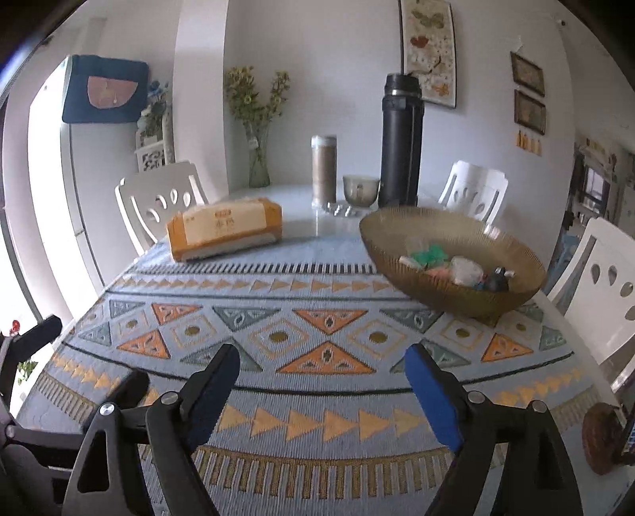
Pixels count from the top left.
Q: distance between the surface at (334, 239) and the surface at (258, 192) (cm)?

About 52.6 cm.

Tell me the distance from the camera to the surface at (409, 269). Report lengths in cm.

About 20.8 cm.

Give me the depth of the surface at (244, 420). Report lengths in cm.

About 15.6 cm.

Would you say the surface at (481, 312) or the surface at (303, 265) is farther from the camera?

The surface at (303, 265).

Depth to the surface at (258, 192), please. Report lengths in cm.

About 83.1 cm.

how far away is the surface at (334, 466) from the camera in this shot
Report lengths in cm.

About 12.8 cm.

distance from camera to the surface at (334, 239) (cm)?

About 44.0 cm.

How far apart, point to point, are the surface at (244, 420) and the surface at (334, 466) (cm)?

About 7.4 cm.

